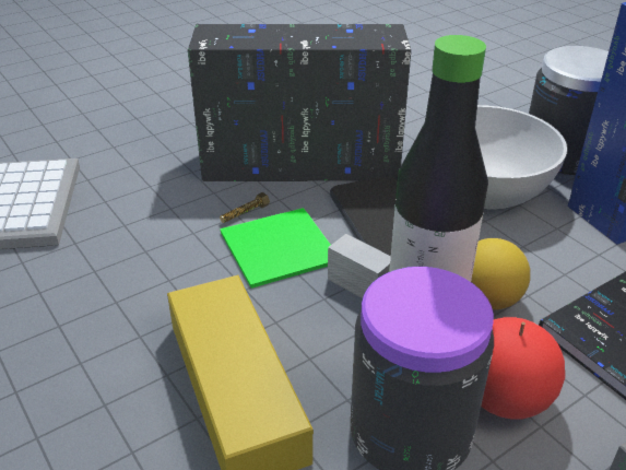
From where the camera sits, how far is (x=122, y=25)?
1.05 meters

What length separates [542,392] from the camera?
0.45 m

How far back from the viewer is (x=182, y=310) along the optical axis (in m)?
0.51

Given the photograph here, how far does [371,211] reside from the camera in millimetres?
660

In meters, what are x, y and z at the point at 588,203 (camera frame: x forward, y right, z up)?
(0.652, 0.256, 0.029)

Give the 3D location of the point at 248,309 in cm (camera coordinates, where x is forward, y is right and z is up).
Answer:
(51.2, -4.7, -5.4)

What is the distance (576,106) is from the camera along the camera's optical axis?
26.55 inches

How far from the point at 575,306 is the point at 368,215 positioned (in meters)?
0.20

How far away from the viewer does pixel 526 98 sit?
0.86m

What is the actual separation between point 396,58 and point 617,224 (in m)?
0.25

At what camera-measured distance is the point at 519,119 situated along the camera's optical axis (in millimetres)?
711

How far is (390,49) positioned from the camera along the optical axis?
630mm

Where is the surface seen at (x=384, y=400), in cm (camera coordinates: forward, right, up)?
(40.5, 4.1, -9.5)

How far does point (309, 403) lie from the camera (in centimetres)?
49.3
